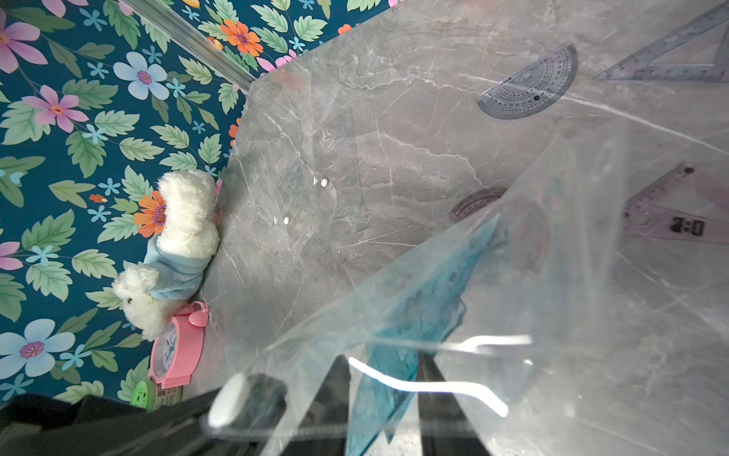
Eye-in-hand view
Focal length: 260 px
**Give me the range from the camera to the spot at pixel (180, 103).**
60cm

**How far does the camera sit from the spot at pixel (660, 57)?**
22cm

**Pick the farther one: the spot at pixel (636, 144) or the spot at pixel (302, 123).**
the spot at pixel (302, 123)

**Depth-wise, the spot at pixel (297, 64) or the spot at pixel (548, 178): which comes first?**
the spot at pixel (548, 178)

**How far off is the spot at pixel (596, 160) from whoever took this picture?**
22cm

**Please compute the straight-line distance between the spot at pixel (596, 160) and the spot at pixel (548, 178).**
4cm

